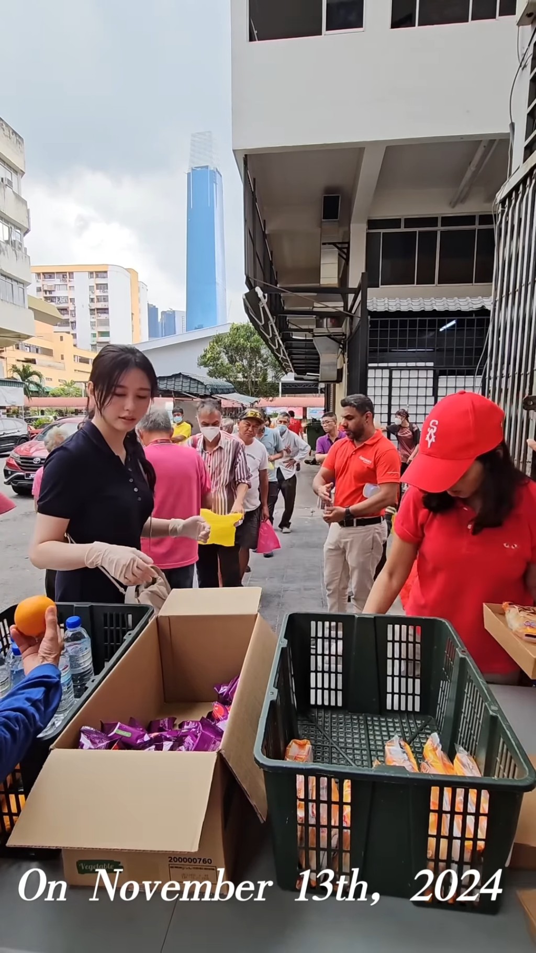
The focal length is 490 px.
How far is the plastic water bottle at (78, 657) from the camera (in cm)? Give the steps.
Endpoints: (70, 616), (81, 696)
Real span ≈ 22.5 cm
Span in the image = sqrt((81 - 70)^2 + (696 - 616)^2) = 81 px
Depth = focal length * real span / span in the image = 490 * 22.5 / 81 = 136.1 cm
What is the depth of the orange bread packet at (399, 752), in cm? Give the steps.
Endpoints: (396, 735), (396, 767)
Real span ≈ 6.9 cm
Span in the image = 767 - 735 = 32 px
Depth = focal length * real span / span in the image = 490 * 6.9 / 32 = 105.7 cm
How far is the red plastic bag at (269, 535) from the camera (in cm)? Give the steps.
Endpoints: (268, 519), (263, 555)
Real span ≈ 35.0 cm
Span in the image = sqrt((268 - 263)^2 + (555 - 519)^2) = 36 px
Depth = focal length * real span / span in the image = 490 * 35.0 / 36 = 476.4 cm
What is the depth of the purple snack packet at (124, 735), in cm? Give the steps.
Endpoints: (102, 731), (146, 731)
Real span ≈ 10.2 cm
Span in the image = 146 - 102 = 44 px
Depth = focal length * real span / span in the image = 490 * 10.2 / 44 = 113.6 cm
